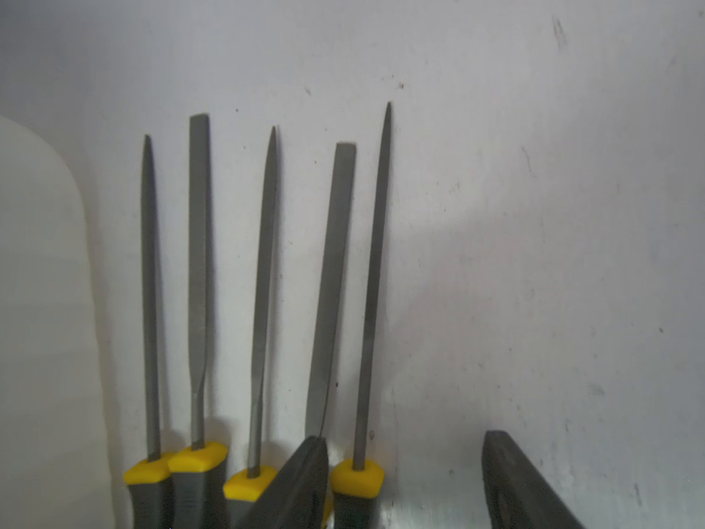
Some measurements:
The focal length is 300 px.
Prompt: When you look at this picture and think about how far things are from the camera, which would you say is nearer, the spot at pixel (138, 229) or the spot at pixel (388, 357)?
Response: Of the two, the spot at pixel (138, 229) and the spot at pixel (388, 357), the one nearest the camera is the spot at pixel (388, 357).

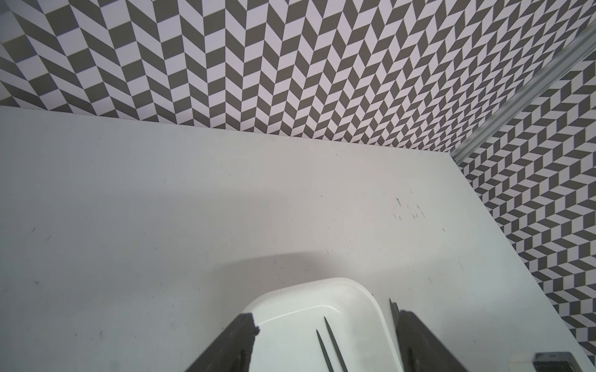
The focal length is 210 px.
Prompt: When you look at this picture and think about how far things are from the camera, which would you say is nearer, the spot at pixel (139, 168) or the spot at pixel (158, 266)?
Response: Of the two, the spot at pixel (139, 168) and the spot at pixel (158, 266), the one nearest the camera is the spot at pixel (158, 266).

